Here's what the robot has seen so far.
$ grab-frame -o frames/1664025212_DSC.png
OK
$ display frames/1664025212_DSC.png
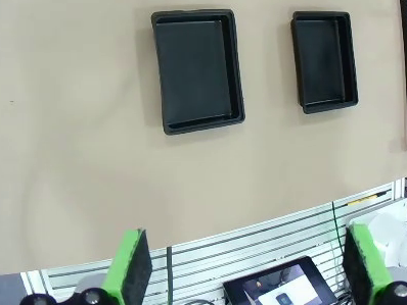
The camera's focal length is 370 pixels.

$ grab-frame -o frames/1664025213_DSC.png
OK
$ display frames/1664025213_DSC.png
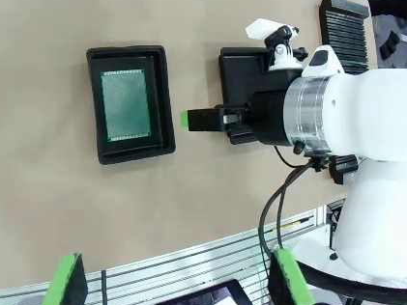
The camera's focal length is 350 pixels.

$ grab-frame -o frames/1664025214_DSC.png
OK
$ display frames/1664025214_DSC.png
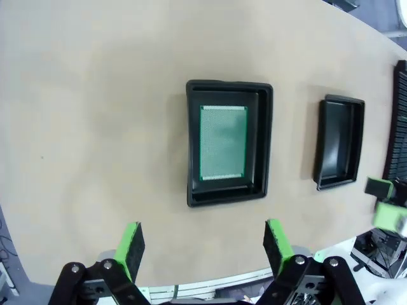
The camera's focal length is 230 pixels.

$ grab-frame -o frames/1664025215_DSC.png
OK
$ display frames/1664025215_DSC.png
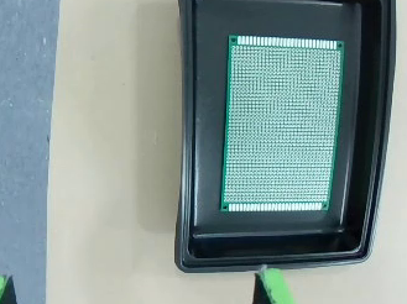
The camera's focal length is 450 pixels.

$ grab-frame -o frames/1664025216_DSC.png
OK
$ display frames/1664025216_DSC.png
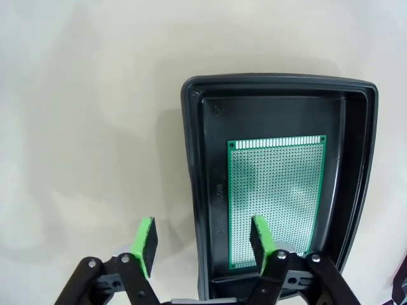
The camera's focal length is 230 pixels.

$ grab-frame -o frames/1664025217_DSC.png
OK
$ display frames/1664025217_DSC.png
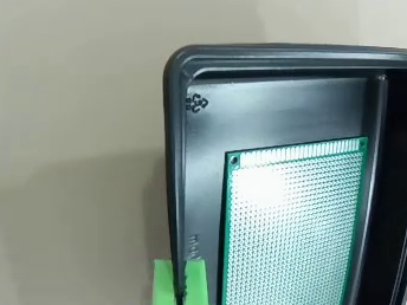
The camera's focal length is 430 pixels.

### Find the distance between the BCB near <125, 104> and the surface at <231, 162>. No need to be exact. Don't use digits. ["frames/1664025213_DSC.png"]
Two hundred fifty-three millimetres

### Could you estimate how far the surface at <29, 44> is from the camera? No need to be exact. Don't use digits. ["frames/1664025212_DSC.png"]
Five hundred two millimetres

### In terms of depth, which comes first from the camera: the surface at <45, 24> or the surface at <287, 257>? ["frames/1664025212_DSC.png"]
The surface at <45, 24>

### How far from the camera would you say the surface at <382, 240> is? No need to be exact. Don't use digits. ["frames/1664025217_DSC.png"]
One hundred ninety-one millimetres

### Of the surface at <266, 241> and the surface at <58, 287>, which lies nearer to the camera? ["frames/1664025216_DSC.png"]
The surface at <266, 241>

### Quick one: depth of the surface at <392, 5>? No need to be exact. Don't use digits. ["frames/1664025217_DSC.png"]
Two hundred sixty-eight millimetres

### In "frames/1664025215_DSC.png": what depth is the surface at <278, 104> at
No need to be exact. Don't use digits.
Two hundred ninety-three millimetres

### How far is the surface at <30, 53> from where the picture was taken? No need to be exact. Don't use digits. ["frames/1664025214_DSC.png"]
Two hundred fifty-one millimetres

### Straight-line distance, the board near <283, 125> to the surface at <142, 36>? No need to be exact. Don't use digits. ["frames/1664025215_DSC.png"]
One hundred ten millimetres

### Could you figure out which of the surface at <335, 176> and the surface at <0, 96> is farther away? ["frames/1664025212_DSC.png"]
The surface at <335, 176>

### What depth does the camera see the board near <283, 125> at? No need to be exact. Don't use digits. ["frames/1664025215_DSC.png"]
Two hundred ninety-eight millimetres

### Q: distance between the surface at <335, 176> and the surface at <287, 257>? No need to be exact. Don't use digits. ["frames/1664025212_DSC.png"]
Two hundred seventy-eight millimetres

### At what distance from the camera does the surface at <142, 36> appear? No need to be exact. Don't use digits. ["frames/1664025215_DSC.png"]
Two hundred seventy-three millimetres

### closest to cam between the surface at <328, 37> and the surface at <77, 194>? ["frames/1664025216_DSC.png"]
The surface at <328, 37>

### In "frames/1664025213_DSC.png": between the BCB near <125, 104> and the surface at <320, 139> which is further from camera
The BCB near <125, 104>

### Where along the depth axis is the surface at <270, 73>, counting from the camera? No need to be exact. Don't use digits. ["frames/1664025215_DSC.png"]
Two hundred eighty-seven millimetres

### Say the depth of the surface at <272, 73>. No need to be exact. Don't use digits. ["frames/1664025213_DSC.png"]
Three hundred ninety millimetres

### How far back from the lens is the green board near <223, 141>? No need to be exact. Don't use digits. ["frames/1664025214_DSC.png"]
Three hundred seventy millimetres

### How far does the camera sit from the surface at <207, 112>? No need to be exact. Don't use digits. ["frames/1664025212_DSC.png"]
Six hundred fifteen millimetres

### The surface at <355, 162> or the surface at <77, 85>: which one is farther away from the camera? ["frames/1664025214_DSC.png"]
The surface at <355, 162>

